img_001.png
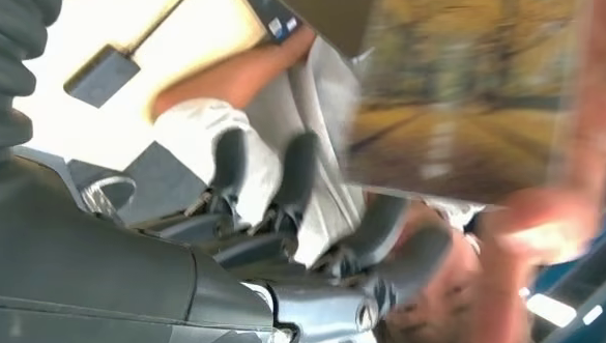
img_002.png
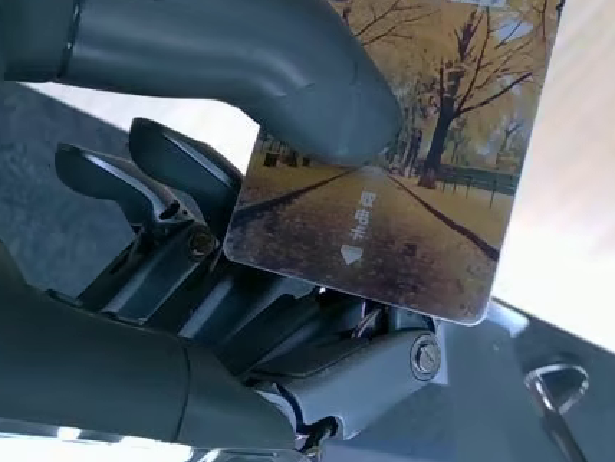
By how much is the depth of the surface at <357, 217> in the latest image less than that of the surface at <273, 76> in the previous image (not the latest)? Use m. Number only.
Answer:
0.544
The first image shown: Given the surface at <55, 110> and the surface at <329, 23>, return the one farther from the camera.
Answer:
surface at <55, 110>
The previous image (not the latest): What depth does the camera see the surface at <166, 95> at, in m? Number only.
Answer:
0.589
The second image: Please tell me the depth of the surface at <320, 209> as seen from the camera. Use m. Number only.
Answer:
0.129
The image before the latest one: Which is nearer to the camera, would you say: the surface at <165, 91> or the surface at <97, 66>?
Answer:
surface at <97, 66>
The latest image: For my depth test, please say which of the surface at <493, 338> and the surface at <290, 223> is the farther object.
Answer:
surface at <493, 338>
